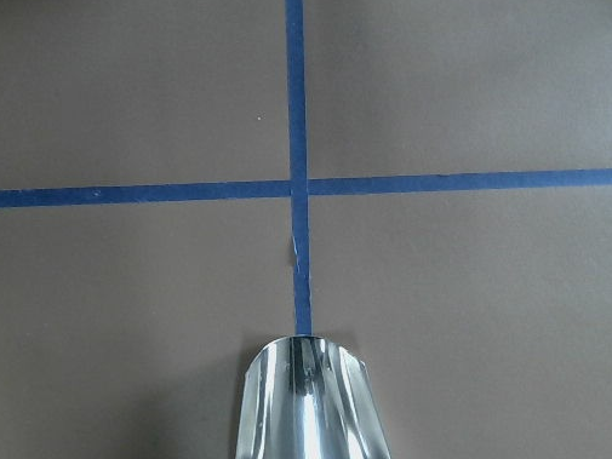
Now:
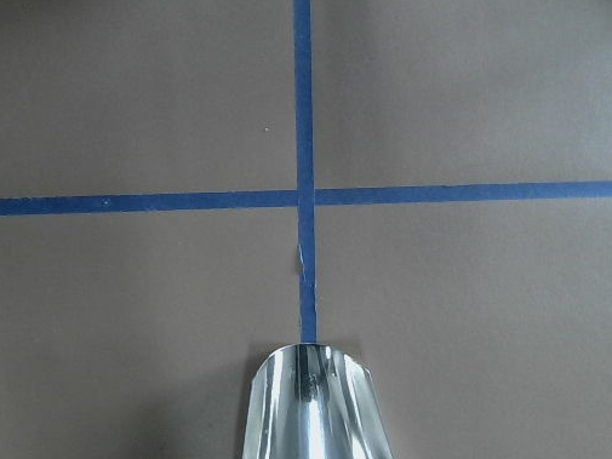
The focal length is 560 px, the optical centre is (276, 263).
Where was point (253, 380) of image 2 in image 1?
[247, 373]
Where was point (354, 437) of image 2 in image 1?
[350, 431]
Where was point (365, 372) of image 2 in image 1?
[360, 364]
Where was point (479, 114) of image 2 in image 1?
[474, 102]
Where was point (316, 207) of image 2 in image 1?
[310, 197]
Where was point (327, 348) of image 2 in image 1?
[322, 340]
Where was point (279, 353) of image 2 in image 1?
[273, 345]
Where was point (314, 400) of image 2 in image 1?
[309, 393]
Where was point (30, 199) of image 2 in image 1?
[20, 191]
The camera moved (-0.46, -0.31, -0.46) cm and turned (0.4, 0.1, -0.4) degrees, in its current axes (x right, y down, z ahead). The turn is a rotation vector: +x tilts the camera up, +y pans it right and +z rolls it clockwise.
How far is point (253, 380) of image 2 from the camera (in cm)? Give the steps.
Same point in image 1: (247, 373)
Lens distortion: small
With the camera's turn undone = (247, 373) rotated by (-0.4, -0.1, 0.4) degrees = (245, 377)
Parallax in x = 245 - 253 = -8 px, too small to triangulate
Depth by eye ≈ 33.9 cm
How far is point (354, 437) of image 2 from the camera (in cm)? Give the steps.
Same point in image 1: (350, 431)
Lens distortion: small
With the camera's turn undone = (350, 431) rotated by (-0.4, -0.1, 0.4) degrees = (348, 436)
Parallax in x = 348 - 354 = -6 px, too small to triangulate
Depth by eye ≈ 33.2 cm
